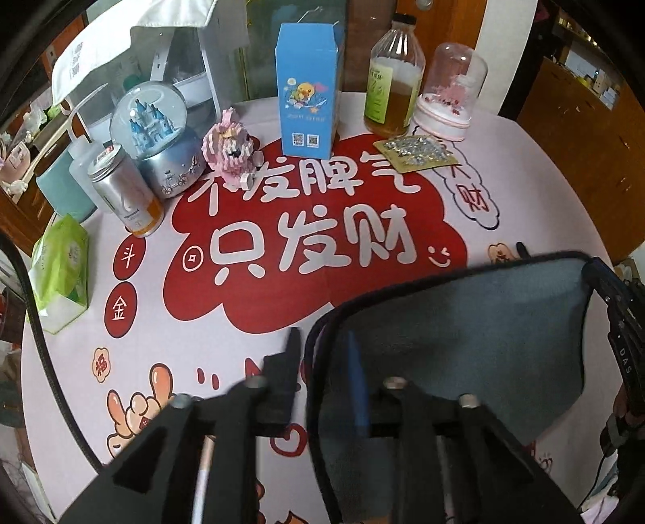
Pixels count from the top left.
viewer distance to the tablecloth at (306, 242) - 0.243 metres.
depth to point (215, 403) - 0.075 metres.
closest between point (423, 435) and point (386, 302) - Point (423, 435).
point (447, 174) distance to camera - 0.297 metres.
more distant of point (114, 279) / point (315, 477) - Point (114, 279).
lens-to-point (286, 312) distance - 0.212 metres.
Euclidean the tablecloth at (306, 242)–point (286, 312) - 0.074 metres.
